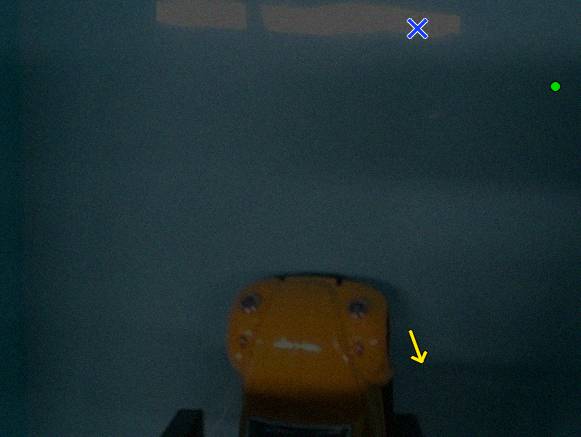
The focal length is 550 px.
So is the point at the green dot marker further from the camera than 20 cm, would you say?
No
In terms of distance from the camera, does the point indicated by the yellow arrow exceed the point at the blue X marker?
Yes
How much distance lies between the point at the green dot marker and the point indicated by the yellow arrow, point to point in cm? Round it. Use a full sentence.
The vector from the point at the green dot marker to the point indicated by the yellow arrow has a length of 9 cm.
